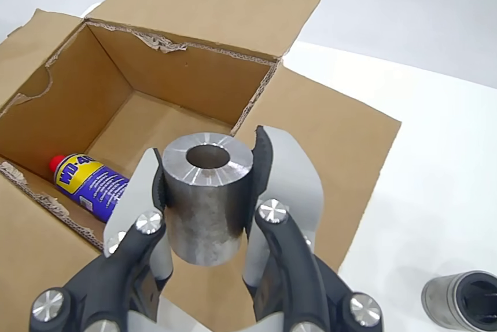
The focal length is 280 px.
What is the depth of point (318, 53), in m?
0.46
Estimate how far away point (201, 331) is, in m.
0.32
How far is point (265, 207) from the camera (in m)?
0.08
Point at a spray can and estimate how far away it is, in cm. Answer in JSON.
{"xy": [85, 181], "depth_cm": 37.1}
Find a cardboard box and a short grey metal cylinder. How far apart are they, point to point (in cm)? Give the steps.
Cardboard box: pixel (168, 59), depth ~ 36.8 cm
Short grey metal cylinder: pixel (214, 178), depth ~ 10.3 cm
Offset across the image ~ 14.7 cm
Depth offset = 36.8 - 10.3 = 26.5 cm
Straight-line distance = sqrt(offset across the image**2 + depth offset**2) = sqrt(14.7**2 + 26.5**2) = 30.3 cm
